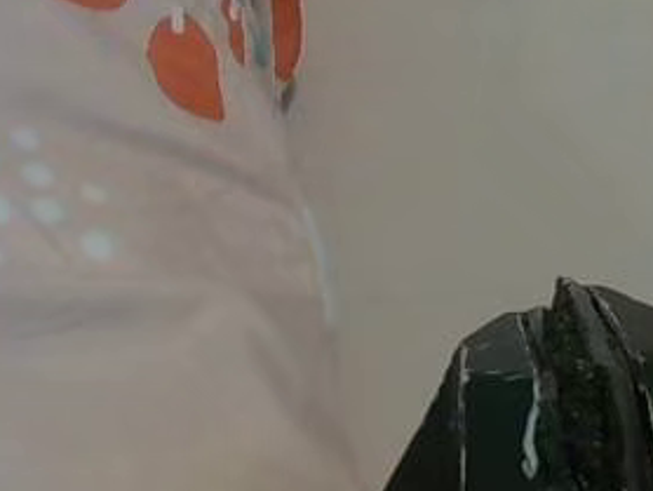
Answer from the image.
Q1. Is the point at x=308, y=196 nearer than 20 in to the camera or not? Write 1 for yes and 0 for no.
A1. 1

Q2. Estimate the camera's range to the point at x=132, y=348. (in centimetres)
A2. approx. 14.3 cm

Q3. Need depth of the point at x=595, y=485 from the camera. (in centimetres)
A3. approx. 6.6 cm

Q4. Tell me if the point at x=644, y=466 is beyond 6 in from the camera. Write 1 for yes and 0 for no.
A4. 0

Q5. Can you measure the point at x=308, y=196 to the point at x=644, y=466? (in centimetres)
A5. approx. 18.0 cm

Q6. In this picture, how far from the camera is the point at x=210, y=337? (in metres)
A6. approx. 0.150 m

